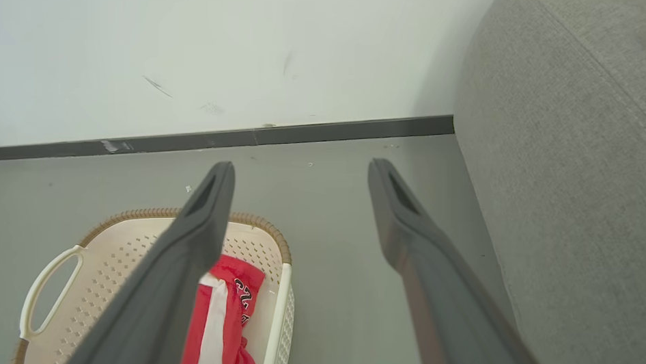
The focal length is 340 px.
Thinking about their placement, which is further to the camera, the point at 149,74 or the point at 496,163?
the point at 149,74

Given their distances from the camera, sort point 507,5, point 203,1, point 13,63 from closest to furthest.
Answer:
1. point 507,5
2. point 203,1
3. point 13,63

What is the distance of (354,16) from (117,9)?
356mm

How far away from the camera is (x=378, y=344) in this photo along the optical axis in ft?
1.477

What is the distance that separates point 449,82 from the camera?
1.820 ft

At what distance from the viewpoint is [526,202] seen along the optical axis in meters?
0.301

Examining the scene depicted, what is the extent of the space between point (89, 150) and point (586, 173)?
0.860 m

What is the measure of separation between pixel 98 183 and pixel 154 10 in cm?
40.6

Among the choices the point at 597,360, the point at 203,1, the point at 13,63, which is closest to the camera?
the point at 597,360

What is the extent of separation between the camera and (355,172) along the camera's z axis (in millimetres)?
620

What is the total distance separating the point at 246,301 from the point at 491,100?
36.8 cm

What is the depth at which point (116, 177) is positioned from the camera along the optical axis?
0.684 m

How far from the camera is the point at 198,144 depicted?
2.275ft

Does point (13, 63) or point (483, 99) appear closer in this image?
point (483, 99)

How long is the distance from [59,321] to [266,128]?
17.22 inches

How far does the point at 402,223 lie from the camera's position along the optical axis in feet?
0.284

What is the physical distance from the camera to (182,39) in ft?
1.661

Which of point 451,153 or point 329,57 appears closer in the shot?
point 329,57

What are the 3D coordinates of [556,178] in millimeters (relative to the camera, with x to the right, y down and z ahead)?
(166, -3, 262)

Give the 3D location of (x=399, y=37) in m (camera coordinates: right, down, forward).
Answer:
(0.109, -0.208, 0.493)

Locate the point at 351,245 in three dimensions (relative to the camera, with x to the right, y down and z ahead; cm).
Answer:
(4.1, 9.5, 53.7)

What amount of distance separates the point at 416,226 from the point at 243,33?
0.495 metres

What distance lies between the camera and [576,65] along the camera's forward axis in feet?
0.836
